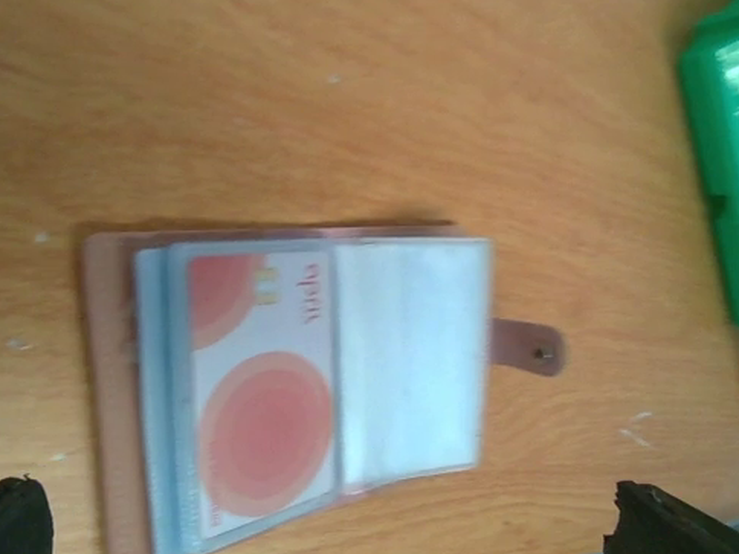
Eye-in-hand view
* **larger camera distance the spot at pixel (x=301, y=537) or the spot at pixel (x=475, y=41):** the spot at pixel (x=475, y=41)
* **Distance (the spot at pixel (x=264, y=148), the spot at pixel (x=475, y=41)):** 12.1 cm
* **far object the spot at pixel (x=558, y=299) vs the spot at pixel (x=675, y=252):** the spot at pixel (x=675, y=252)
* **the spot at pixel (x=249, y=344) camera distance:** 18.1 cm
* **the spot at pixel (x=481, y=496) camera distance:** 28.4 cm
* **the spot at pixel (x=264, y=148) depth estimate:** 19.8 cm
